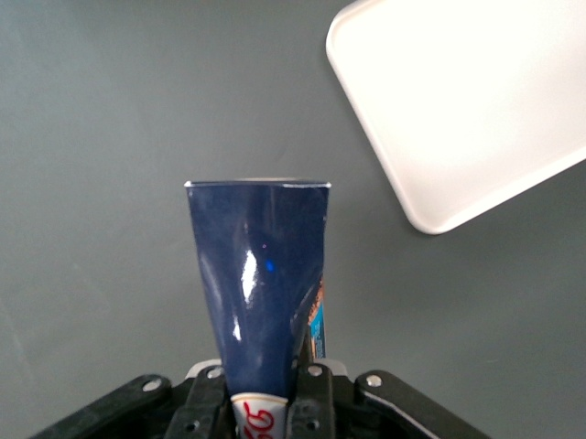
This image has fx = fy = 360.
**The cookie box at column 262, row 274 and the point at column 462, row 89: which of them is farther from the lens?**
The point at column 462, row 89

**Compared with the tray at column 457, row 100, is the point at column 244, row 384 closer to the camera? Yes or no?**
Yes

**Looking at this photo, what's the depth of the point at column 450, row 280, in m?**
About 0.422m

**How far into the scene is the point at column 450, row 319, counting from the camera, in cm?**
About 42.8cm

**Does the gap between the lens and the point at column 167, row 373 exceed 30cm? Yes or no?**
Yes

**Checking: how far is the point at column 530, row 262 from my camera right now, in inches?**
About 16.5in

